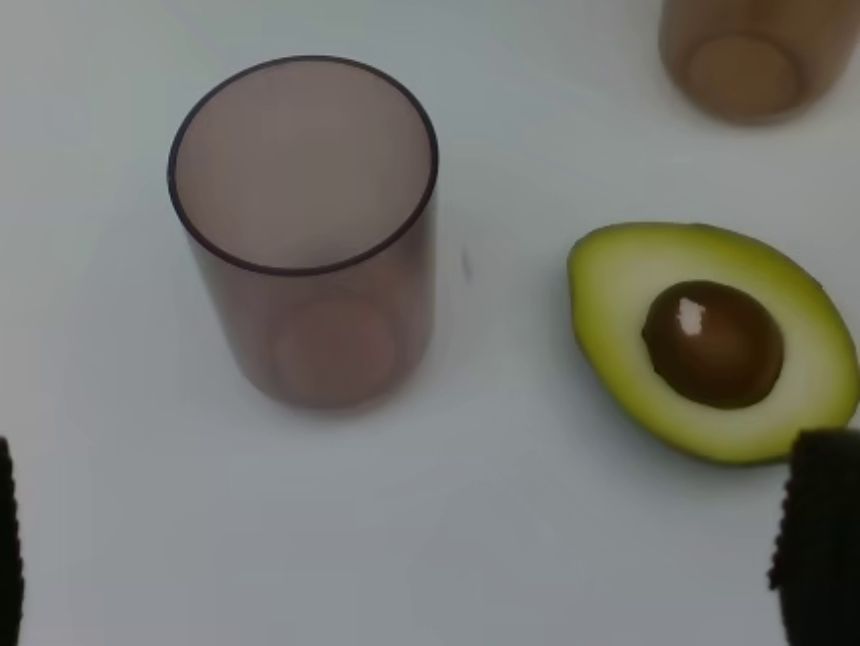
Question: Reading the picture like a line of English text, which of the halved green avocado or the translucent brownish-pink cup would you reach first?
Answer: The translucent brownish-pink cup.

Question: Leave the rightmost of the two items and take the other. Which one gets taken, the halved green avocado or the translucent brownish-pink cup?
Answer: The translucent brownish-pink cup.

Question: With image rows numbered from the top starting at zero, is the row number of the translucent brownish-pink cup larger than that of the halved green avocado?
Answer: No.

